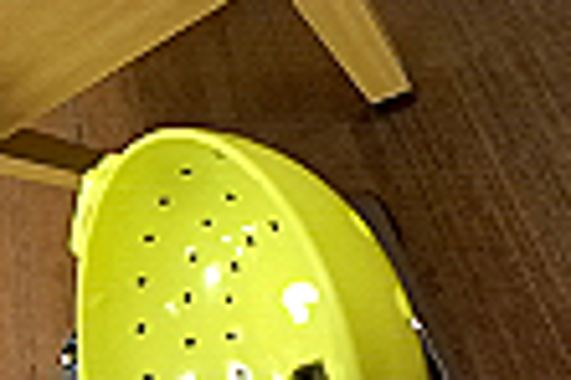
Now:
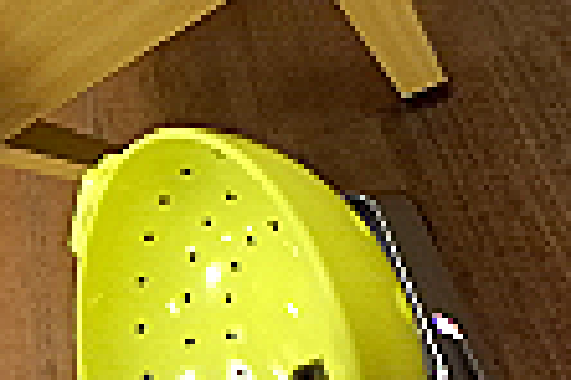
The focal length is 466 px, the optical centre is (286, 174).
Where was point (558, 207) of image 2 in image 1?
[514, 207]
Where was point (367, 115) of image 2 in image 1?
[339, 120]
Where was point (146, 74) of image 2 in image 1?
[126, 82]
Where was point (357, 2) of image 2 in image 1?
[324, 19]
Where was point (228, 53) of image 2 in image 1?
[207, 61]
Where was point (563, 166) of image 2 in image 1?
[519, 168]
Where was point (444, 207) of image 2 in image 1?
[410, 208]
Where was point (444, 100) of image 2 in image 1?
[410, 106]
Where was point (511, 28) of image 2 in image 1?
[471, 39]
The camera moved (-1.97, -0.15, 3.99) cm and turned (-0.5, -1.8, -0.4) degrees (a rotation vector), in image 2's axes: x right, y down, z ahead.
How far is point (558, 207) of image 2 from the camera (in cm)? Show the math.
Same point in image 1: (514, 207)
Lens distortion: small
Without the rotation = (514, 207) rotated by (0.5, 1.8, 0.4) degrees = (532, 205)
Shift in x = 532 - 558 = -26 px
Pixels from centre = 532 - 286 = 246 px
Depth = (focal length × move right - pixels from centre × move ahead) / shift = (466 × (-1.97) - 246 × 3.99) / (-26) = (-918.02 - 981.54) / (-26) = -1899.56 / (-26) = 73.1 cm
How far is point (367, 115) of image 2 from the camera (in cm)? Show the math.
Same point in image 1: (339, 120)
Lens distortion: small
Without the rotation = (339, 120) rotated by (0.5, 1.8, 0.4) degrees = (354, 116)
Shift in x = 354 - 367 = -13 px
Pixels from centre = 354 - 286 = 68 px
Depth = (focal length × move right - pixels from centre × move ahead) / shift = (466 × (-1.97) - 68 × 3.99) / (-13) = (-918.02 - 271.32) / (-13) = -1189.34 / (-13) = 91.5 cm
